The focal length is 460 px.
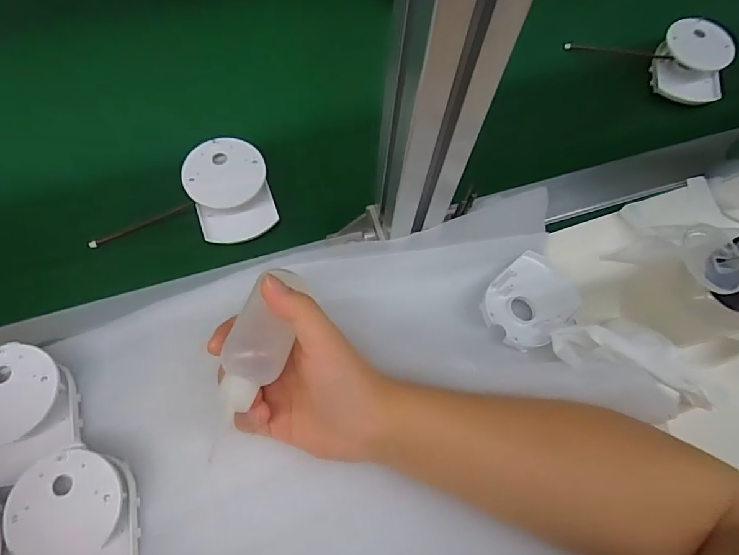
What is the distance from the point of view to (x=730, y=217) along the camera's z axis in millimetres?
409

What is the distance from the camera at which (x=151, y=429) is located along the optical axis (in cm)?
31.8

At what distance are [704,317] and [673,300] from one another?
24 mm

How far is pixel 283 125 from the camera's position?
75.8 cm

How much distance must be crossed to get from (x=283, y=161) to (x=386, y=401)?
0.597 metres

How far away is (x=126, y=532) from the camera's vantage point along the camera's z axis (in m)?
0.280

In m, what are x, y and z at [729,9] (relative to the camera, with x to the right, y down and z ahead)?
(0.433, -0.322, 0.553)

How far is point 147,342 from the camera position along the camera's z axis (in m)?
0.329

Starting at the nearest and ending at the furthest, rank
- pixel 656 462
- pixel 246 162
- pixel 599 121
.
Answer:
pixel 656 462, pixel 246 162, pixel 599 121

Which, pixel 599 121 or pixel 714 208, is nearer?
pixel 714 208

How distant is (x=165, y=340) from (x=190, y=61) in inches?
22.15

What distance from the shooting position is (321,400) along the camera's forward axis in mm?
270

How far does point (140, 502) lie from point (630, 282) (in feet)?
1.278

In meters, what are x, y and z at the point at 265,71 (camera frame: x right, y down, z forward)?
(-0.161, -0.318, 0.716)

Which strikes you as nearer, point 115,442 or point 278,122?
point 115,442

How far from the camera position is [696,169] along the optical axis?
41.5 centimetres

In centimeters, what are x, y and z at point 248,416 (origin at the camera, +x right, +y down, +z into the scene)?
(-7.3, 8.4, 27.5)

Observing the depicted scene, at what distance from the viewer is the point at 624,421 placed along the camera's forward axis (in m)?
0.285

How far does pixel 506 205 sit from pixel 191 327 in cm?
25.4

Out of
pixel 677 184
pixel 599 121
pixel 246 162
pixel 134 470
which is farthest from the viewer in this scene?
pixel 599 121

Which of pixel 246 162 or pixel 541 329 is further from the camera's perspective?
pixel 246 162

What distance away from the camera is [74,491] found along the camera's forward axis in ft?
0.891

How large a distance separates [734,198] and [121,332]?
1.690 ft
